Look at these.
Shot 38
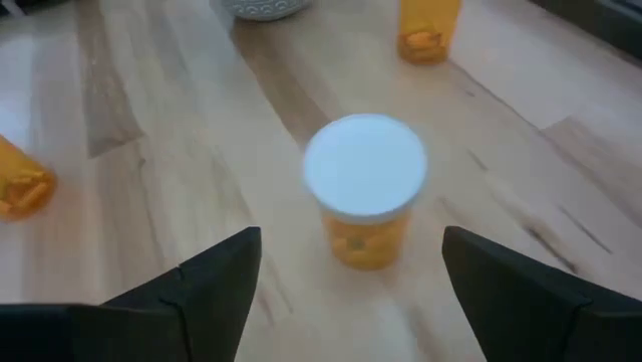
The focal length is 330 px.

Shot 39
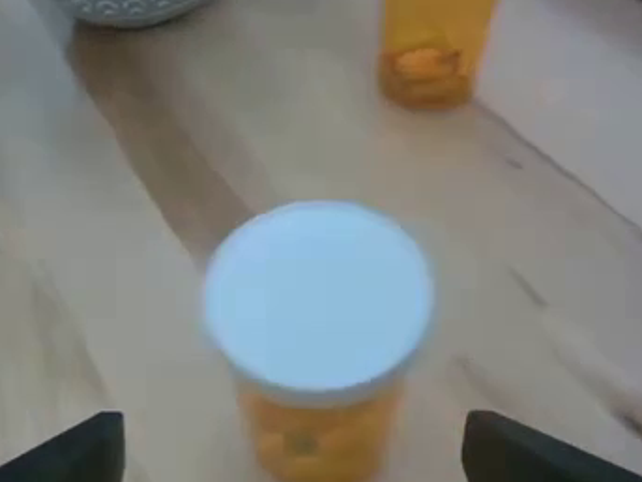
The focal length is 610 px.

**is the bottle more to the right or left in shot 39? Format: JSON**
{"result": "right"}

